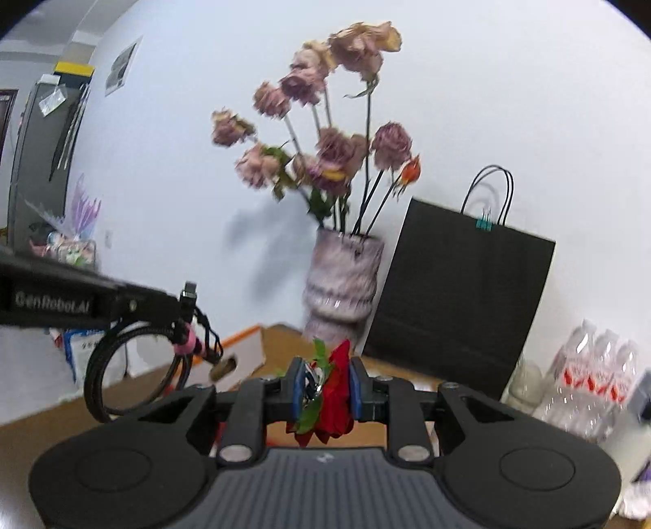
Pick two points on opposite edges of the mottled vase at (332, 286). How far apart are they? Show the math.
Actual size ≈ 11.8 cm
Endpoints: (307, 281), (373, 295)
Size in the image = √((373 - 307)² + (295 - 281)²) = 67 px
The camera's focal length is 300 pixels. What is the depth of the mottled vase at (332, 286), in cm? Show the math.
Distance = focal length · actual size / size in the image = 300 · 11.8 / 67 = 52.8 cm
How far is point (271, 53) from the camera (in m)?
0.637
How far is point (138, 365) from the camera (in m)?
1.158
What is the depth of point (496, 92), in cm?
41.5
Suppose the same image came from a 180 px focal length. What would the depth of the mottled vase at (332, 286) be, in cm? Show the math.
Distance = focal length · actual size / size in the image = 180 · 11.8 / 67 = 31.7 cm
